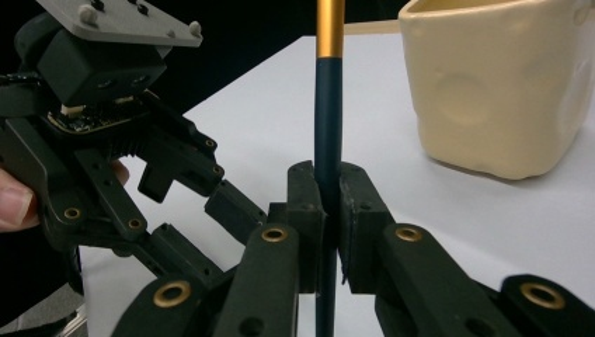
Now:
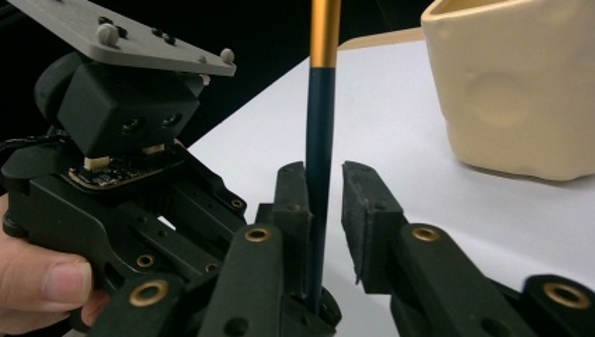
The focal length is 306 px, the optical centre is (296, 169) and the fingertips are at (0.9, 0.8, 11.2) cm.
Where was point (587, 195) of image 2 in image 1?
[533, 194]
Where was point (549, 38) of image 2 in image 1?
[508, 47]
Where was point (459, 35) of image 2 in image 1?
[431, 35]
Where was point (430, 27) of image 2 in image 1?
[405, 24]
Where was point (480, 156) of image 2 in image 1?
[445, 152]
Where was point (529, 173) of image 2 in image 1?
[486, 170]
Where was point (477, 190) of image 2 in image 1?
[442, 184]
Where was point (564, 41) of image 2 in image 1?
[520, 51]
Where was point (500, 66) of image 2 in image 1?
[465, 68]
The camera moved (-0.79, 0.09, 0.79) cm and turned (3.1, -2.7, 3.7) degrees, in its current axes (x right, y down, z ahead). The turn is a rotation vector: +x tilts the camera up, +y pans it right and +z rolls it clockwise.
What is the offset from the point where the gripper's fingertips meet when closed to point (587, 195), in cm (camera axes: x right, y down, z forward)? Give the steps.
Match in image 1: (533, 194)
Lens distortion: small
With the camera's turn undone = (533, 194) rotated by (-3.1, 2.7, -3.7) degrees = (560, 196)
Shift in x = 560 - 587 = -27 px
Pixels from centre = 560 - 296 = 264 px
Depth = (focal length · move right - pixels from centre · move ahead) / shift = (306 · (-0.79) - 264 · 0.79) / (-27) = (-241.74 - 208.56) / (-27) = -450.3 / (-27) = 16.7 cm
Right of the camera ≈ 16.1 cm
Down from the camera ≈ 1.5 cm
From the fingertips = (right, down, depth) - fingertips = (16.1, 1.5, 16.7) - (0.9, 0.8, 11.2) = (15.2, 0.7, 5.5) cm
If I closed now, would that point be between the fingertips? no
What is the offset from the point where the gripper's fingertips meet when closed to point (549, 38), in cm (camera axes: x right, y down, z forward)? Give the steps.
Match in image 1: (508, 47)
Lens distortion: small
With the camera's turn undone = (508, 47) rotated by (-3.1, 2.7, -3.7) degrees = (517, 48)
Shift in x = 517 - 549 = -32 px
Pixels from centre = 517 - 296 = 221 px
Depth = (focal length · move right - pixels from centre · move ahead) / shift = (306 · (-0.79) - 221 · 0.79) / (-32) = (-241.74 - 174.59) / (-32) = -416.33 / (-32) = 13.0 cm
Right of the camera ≈ 10.9 cm
Down from the camera ≈ -5.6 cm
From the fingertips = (right, down, depth) - fingertips = (10.9, -5.6, 13.0) - (0.9, 0.8, 11.2) = (10.0, -6.4, 1.8) cm
If I closed now, would that point be between the fingertips? no
